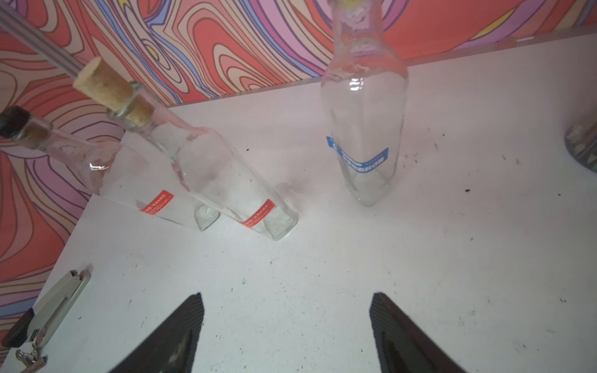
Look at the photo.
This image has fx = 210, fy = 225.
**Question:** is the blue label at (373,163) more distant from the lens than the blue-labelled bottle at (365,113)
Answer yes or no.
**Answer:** yes

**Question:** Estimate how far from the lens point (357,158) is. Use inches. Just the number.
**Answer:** 8.0

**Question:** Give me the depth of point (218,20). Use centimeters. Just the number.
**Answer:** 42.8

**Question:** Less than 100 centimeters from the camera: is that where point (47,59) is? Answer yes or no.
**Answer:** yes

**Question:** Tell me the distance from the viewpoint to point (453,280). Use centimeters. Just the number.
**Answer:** 24.2

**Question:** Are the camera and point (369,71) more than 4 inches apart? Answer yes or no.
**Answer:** yes

